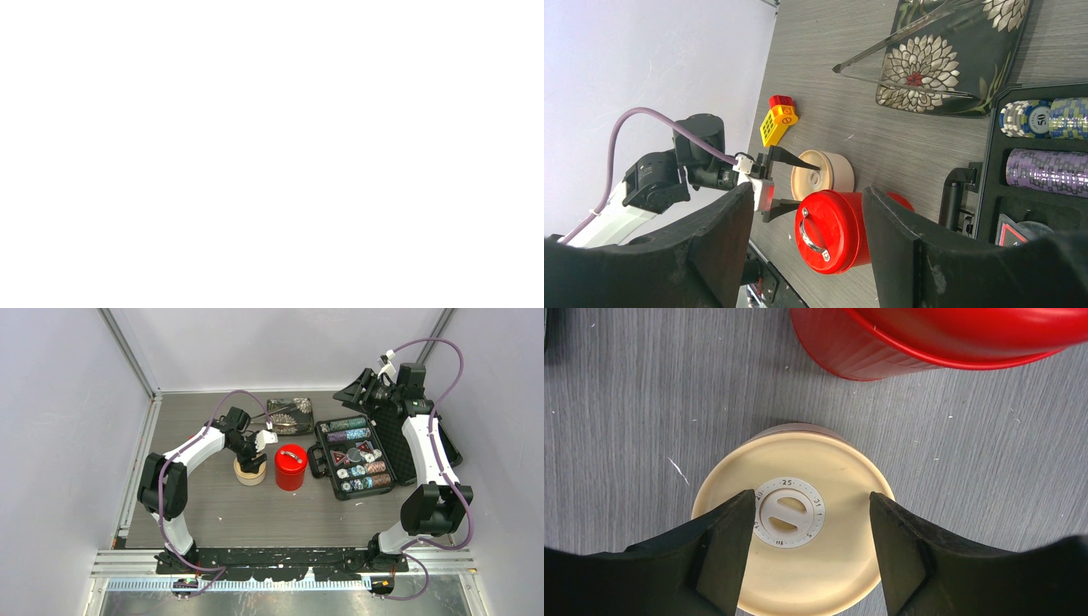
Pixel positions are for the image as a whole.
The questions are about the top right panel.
Measure how far the metal-handled lid @ <829, 232> is from the gripper's fingertips. Answer in mm. Answer in JSON.
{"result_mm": 207}
